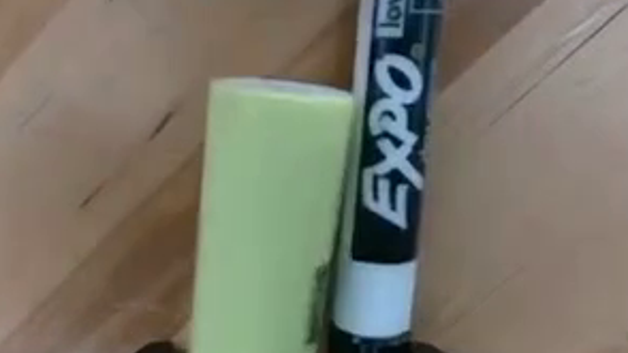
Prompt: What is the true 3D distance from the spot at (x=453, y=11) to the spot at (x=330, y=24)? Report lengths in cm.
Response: 1.6 centimetres

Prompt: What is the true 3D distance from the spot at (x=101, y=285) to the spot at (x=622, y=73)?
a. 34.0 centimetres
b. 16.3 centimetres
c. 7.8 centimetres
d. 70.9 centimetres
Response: c

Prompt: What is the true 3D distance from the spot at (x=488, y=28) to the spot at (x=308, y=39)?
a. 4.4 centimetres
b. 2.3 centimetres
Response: b

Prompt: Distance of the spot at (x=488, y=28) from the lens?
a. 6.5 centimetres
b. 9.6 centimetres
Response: b

